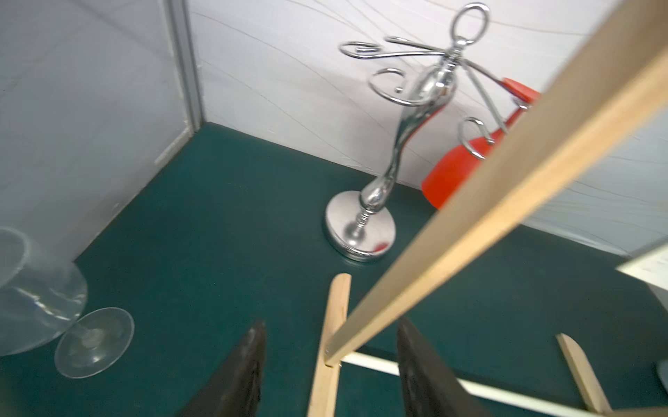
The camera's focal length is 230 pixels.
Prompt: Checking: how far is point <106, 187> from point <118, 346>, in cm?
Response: 24.0 centimetres

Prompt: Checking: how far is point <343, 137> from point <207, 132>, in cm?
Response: 31.9 centimetres

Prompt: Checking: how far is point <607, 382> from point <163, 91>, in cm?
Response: 92.2 centimetres

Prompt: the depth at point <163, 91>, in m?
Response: The camera is 0.449 metres from point <163, 91>.

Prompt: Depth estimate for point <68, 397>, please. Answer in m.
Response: It's 0.241 metres away.

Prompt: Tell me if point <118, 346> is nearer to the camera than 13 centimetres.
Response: no

